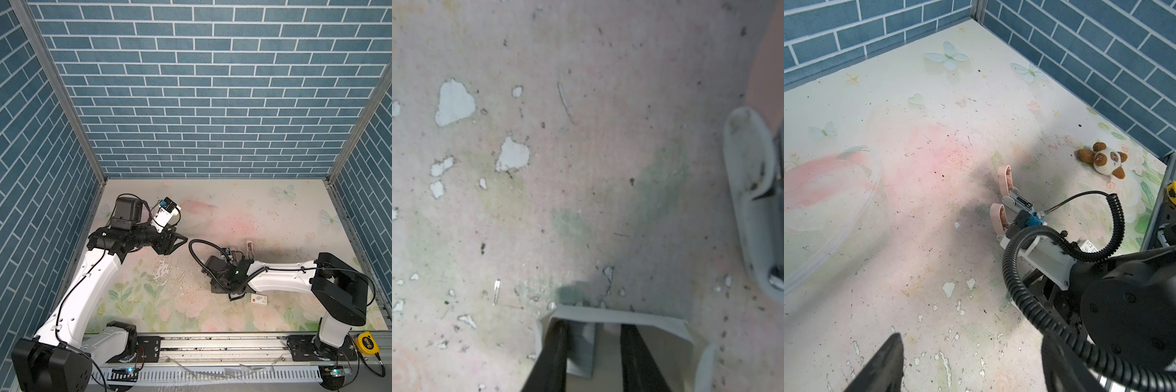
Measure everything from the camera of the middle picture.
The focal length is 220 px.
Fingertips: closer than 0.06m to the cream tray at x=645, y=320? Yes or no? Yes.
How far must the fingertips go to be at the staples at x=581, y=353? 0.008m.
